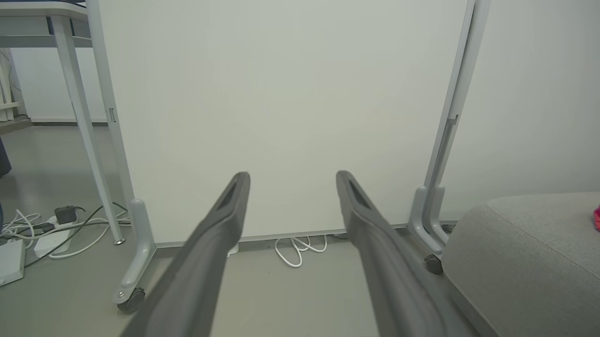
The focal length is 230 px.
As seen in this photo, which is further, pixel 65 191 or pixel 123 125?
pixel 65 191

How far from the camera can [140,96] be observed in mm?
587

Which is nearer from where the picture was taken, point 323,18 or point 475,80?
point 323,18

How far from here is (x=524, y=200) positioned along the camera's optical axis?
540mm

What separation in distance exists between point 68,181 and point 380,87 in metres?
1.714

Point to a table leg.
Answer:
[79, 117]

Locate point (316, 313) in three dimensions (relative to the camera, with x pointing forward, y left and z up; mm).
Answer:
(626, -45, -423)

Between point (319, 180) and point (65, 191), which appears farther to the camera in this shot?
point (65, 191)

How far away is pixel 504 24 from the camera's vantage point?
666mm

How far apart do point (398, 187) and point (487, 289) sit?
1.288 feet

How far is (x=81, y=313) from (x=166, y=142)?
20.68 inches

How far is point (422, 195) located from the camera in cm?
84.9

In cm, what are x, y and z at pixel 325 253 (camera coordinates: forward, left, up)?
(84.3, -9.3, -34.0)

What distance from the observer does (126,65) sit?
0.557 m

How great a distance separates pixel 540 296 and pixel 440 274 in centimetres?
39.7

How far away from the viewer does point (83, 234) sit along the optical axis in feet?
2.883

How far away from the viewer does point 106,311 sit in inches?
23.45

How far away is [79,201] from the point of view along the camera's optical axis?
1.101 metres
